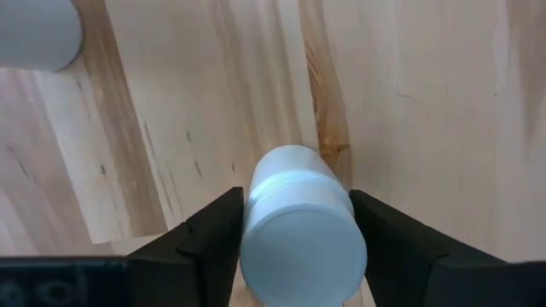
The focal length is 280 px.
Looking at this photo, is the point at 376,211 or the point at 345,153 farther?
the point at 345,153

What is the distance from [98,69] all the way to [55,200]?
79mm

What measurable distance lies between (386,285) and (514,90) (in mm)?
137

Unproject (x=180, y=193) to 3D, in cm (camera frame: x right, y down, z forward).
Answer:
(-5.3, 2.1, 15.5)

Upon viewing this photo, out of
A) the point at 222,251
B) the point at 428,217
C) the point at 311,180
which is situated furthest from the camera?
the point at 428,217

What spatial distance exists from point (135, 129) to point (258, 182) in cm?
8.3

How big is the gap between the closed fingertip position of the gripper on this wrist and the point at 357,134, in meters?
0.061

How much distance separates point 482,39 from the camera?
5.48 inches

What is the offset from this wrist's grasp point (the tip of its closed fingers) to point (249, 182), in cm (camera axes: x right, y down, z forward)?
(-2.4, -0.4, 4.5)

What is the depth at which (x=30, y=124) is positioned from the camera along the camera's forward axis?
0.482ft

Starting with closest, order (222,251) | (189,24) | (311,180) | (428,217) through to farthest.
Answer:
(222,251)
(311,180)
(189,24)
(428,217)

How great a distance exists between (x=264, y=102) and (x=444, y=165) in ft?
0.347

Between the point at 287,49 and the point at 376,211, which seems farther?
the point at 287,49

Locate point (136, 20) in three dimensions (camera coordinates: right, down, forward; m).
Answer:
(-0.069, -0.068, 0.137)

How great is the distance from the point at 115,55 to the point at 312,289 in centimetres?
14.3

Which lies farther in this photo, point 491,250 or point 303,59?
point 491,250

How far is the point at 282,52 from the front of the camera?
140 mm

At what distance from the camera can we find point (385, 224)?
0.254ft

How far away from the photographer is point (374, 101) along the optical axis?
14.6 centimetres

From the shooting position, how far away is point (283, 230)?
0.084 m

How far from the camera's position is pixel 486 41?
0.139 meters

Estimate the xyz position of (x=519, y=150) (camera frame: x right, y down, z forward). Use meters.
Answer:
(0.135, -0.003, 0.151)

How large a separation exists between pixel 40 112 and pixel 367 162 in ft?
0.585

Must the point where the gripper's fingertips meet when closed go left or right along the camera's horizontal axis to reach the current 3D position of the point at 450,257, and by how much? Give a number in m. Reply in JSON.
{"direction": "right", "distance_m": 0.027}

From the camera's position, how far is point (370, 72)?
0.468 ft

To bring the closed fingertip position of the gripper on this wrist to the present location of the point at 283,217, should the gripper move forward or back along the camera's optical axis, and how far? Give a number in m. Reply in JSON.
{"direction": "back", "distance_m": 0.027}

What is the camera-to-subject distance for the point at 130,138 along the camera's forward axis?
0.489ft
